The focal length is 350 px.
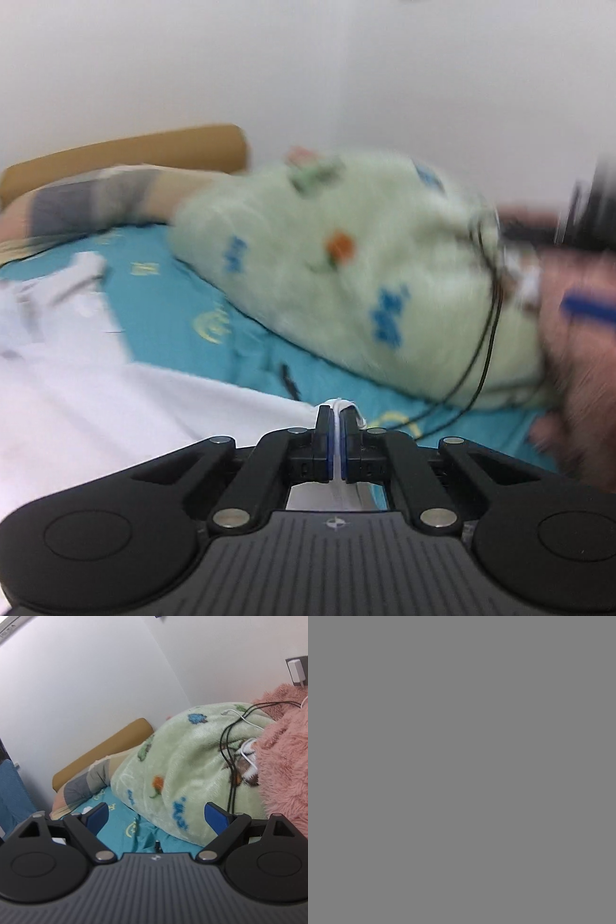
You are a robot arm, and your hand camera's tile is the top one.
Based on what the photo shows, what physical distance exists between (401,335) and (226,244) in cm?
25.8

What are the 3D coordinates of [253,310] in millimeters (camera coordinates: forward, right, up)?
(442, -68, -2)

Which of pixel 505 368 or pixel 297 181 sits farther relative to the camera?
pixel 297 181

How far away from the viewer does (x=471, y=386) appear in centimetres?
31.4

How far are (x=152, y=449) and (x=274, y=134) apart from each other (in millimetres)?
1180

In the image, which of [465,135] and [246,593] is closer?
[246,593]

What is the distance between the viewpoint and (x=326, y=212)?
397 millimetres

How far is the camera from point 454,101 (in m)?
0.706

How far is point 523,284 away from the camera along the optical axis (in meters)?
0.307

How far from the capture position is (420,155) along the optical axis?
2.813 feet

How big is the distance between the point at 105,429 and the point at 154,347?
0.440 feet

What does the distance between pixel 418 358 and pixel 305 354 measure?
12.6 centimetres

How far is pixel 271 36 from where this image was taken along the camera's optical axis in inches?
37.28

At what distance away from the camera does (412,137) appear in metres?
0.863

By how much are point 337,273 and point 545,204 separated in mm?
512

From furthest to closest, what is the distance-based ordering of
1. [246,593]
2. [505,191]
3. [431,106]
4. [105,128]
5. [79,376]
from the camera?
[105,128]
[431,106]
[505,191]
[79,376]
[246,593]

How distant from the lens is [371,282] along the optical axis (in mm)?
347

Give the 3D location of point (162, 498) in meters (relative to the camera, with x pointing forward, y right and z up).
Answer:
(0.062, -0.031, -0.039)

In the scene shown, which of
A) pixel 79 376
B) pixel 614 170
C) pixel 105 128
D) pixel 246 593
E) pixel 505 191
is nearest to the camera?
pixel 246 593

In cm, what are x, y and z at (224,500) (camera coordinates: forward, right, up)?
(6.5, -1.8, -4.0)

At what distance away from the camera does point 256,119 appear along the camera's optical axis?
1.099 meters

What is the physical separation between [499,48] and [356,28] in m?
0.606

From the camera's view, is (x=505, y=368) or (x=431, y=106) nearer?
(x=505, y=368)
